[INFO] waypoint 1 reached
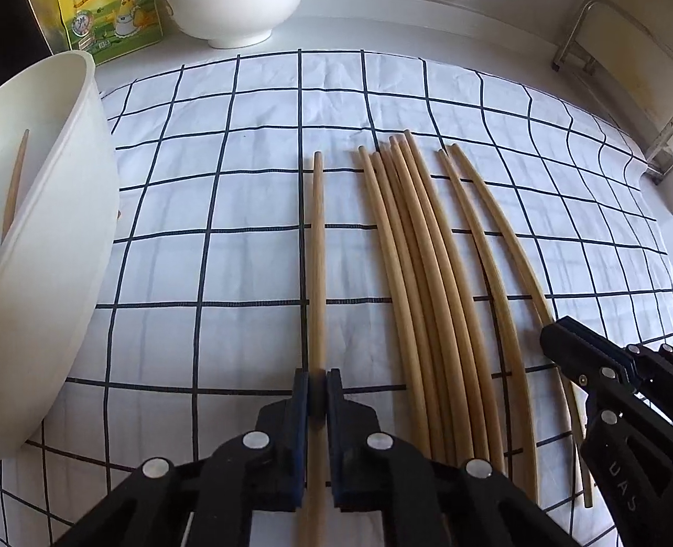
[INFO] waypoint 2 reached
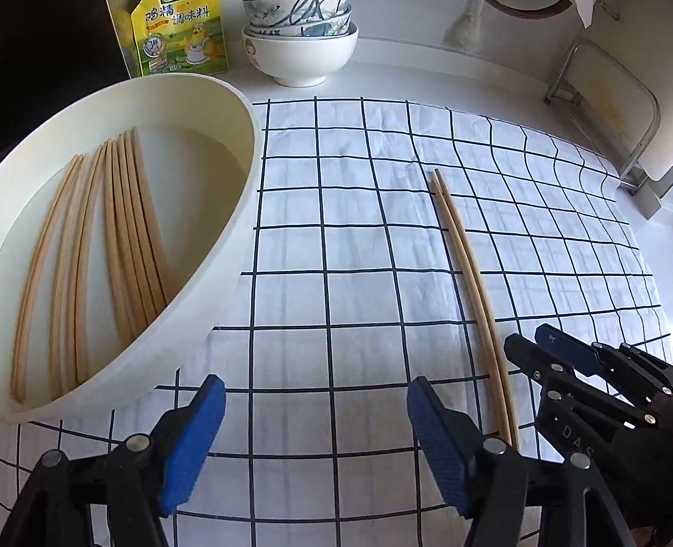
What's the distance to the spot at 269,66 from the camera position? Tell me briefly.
I'd estimate 29.9 cm.
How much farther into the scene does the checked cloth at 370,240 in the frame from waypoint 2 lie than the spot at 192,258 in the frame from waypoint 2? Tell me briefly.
4.6 cm farther.
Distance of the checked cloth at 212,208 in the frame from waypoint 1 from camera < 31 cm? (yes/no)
yes
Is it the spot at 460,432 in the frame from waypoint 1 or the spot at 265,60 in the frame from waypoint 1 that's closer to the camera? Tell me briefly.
The spot at 460,432 in the frame from waypoint 1 is nearer the lens.
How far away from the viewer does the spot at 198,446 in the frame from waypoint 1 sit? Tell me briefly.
About 10.8 cm from the camera.
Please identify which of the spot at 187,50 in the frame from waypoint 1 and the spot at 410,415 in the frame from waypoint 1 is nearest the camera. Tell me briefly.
That's the spot at 410,415 in the frame from waypoint 1.
